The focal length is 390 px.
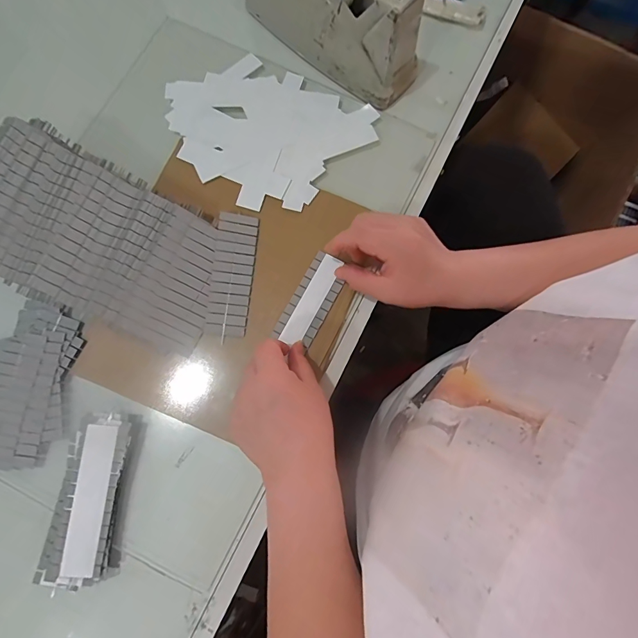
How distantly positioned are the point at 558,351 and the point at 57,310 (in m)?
0.435

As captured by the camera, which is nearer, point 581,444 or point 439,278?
point 581,444

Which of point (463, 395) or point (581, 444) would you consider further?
point (463, 395)

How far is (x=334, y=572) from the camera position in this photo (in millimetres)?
280

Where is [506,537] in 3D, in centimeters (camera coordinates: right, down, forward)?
(10.1, 11.8, 21.1)

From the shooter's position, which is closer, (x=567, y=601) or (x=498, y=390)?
(x=567, y=601)

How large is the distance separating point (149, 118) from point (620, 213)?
1.183 metres

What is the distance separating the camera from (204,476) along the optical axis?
1.268ft

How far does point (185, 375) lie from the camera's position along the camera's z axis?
0.376 m

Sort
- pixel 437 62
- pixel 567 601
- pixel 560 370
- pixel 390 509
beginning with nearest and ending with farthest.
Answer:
pixel 567 601
pixel 560 370
pixel 390 509
pixel 437 62

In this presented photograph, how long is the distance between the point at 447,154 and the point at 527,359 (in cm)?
27.4

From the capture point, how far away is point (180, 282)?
1.249 ft

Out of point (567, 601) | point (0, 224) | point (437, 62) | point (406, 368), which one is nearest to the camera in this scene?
point (567, 601)

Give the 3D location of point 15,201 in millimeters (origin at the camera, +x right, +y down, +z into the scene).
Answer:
(-271, -105, 350)

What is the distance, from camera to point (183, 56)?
1.474ft

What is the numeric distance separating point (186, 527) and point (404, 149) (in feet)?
1.464

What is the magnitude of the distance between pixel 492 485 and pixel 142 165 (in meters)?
0.442

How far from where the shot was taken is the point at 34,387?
1.205 feet

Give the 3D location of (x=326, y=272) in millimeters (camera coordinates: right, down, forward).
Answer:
(7, -47, 396)

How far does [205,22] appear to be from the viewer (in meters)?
0.598

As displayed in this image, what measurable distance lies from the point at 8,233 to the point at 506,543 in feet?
1.459

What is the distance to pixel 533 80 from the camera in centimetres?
87.0

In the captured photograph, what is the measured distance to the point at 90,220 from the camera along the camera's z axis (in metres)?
0.365
